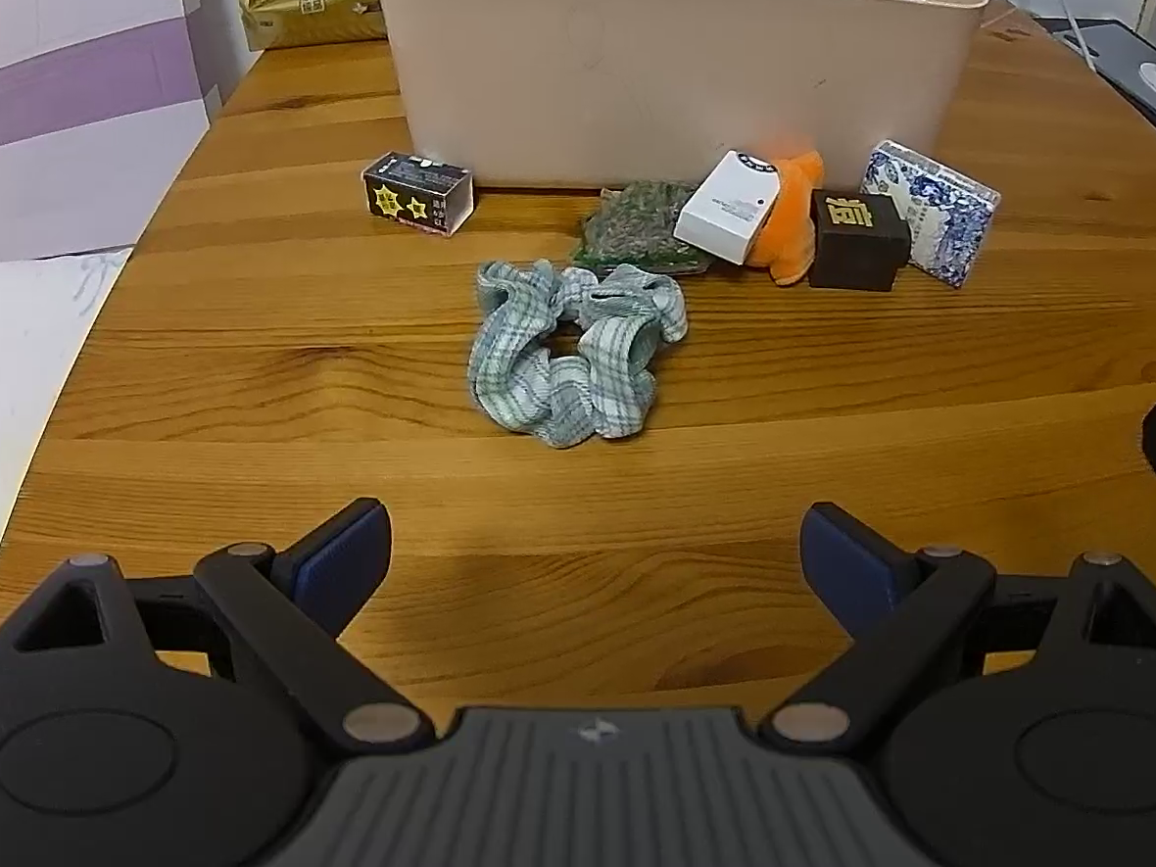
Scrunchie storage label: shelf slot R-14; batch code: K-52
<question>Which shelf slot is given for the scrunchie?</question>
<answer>The scrunchie goes in shelf slot R-14.</answer>
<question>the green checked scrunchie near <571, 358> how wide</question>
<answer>roughly 6.1 cm</answer>
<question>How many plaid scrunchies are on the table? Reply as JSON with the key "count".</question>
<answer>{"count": 1}</answer>
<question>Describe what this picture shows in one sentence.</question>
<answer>A black gripper with two open jaws faces a wooden table holding a plaid scrunchie, with several small boxes and an orange soft item lying in front of a large pale bin.</answer>
